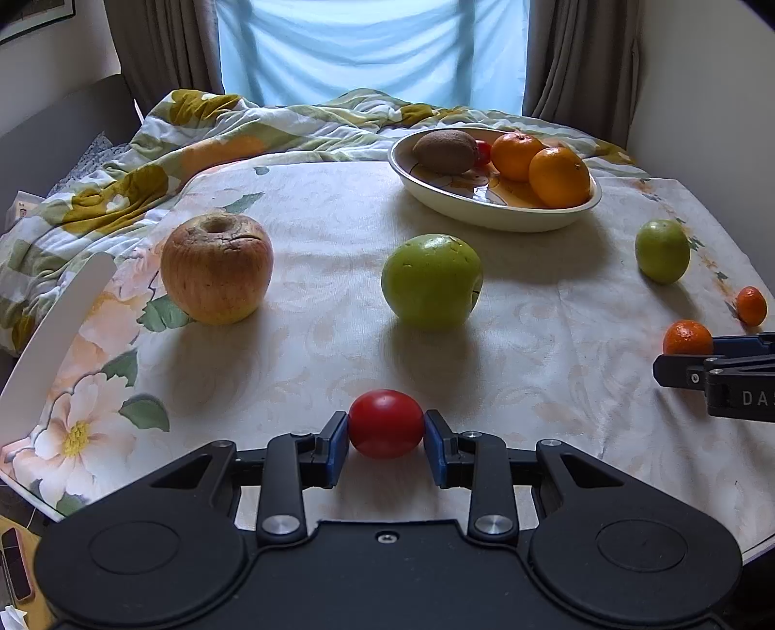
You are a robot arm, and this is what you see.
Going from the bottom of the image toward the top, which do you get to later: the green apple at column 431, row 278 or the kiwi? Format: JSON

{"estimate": "the kiwi"}

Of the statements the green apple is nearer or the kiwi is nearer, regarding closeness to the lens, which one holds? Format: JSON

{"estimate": "the green apple is nearer"}

